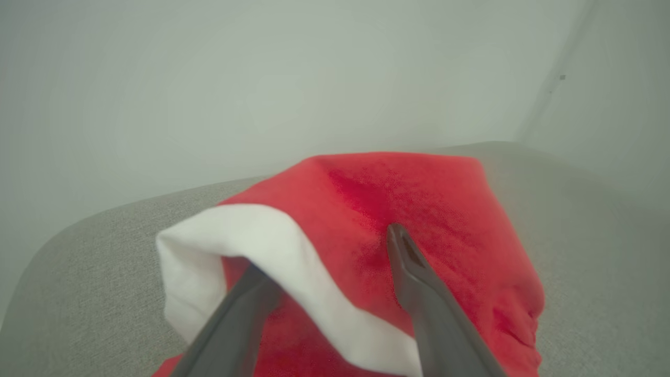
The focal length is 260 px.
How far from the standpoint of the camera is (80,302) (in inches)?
6.81

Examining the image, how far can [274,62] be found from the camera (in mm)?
347

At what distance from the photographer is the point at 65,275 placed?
0.19 metres

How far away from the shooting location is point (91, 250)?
20.9 cm

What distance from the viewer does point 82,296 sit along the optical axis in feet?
0.58

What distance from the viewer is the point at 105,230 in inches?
8.90

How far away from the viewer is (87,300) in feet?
0.57

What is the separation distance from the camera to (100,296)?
6.90 inches

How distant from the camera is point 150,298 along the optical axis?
0.567 ft

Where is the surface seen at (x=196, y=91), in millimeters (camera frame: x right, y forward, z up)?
(-175, 326, 149)
